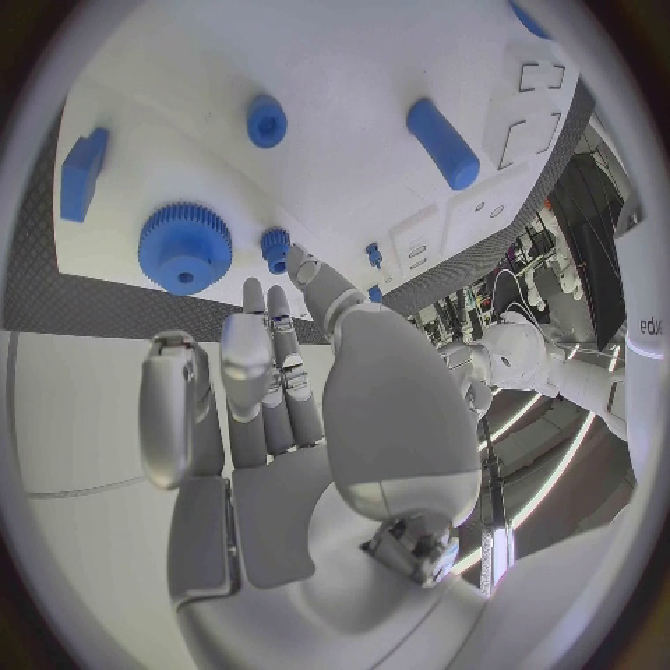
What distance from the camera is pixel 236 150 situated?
0.064 metres

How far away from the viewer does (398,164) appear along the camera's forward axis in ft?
0.315

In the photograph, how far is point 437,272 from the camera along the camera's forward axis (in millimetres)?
336

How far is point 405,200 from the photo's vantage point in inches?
5.32

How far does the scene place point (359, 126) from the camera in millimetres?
69

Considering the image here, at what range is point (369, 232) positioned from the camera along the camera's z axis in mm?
163

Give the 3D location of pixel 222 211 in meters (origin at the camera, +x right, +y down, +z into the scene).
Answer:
(-0.063, -0.059, 0.092)

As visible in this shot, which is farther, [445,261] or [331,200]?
[445,261]

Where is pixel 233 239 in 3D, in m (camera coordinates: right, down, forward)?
(-0.066, -0.053, 0.115)

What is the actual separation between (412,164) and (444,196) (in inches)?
2.53

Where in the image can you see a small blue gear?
(274, 246)

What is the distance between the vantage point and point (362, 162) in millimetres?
93

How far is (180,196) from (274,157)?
53 millimetres

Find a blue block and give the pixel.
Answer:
(84, 169)

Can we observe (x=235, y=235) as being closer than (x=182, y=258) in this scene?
No

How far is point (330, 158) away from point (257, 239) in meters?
0.068

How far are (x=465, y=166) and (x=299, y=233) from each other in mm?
115

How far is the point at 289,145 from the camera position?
0.239 ft

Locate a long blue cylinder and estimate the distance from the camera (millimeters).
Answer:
[441, 143], 56 millimeters

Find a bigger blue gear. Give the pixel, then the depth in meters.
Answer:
(184, 246), 0.083 meters

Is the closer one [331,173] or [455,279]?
[331,173]
